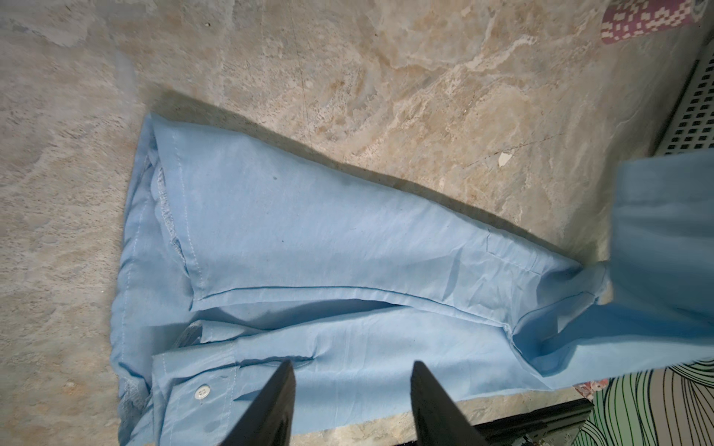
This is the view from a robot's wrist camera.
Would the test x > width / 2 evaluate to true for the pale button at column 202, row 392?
no
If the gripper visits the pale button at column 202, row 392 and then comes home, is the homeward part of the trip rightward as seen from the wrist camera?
yes
